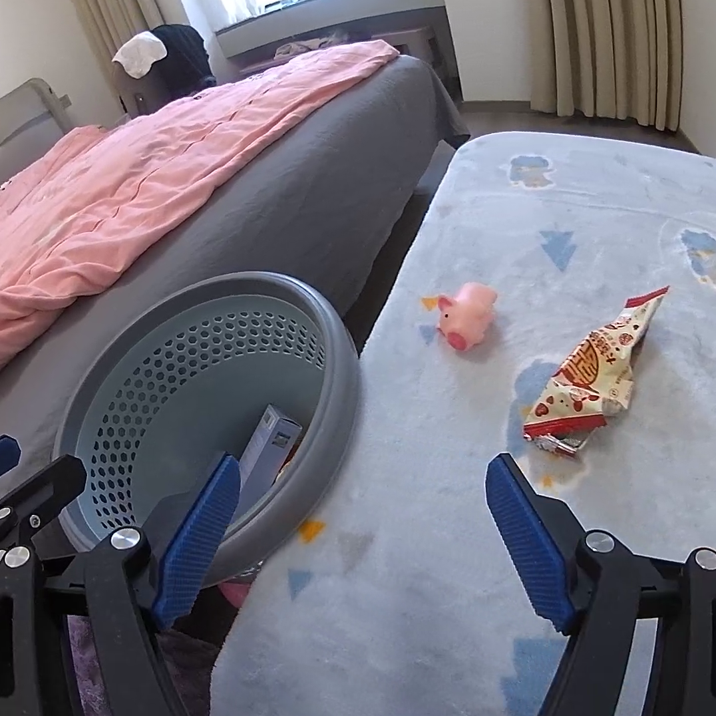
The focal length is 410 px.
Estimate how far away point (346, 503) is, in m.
0.207
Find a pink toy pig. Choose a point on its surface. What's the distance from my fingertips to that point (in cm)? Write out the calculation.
Where the fingertips would meet: pixel (368, 464), depth ≈ 12.9 cm
Pink toy pig: pixel (464, 313), depth ≈ 23.9 cm
Ahead = object depth - fingertip depth = 23.9 - 12.9 = 11.0 cm
Right of the fingertips ≈ 5.9 cm
Down from the fingertips ≈ -5.9 cm
Distance = √(ahead² + right² + down²) = √(11.0² + 5.9² + (-5.9)²) = 13.8 cm
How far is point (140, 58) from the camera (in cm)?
125.8
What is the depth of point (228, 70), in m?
2.026
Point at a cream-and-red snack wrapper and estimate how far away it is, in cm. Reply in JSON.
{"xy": [564, 424], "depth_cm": 19.0}
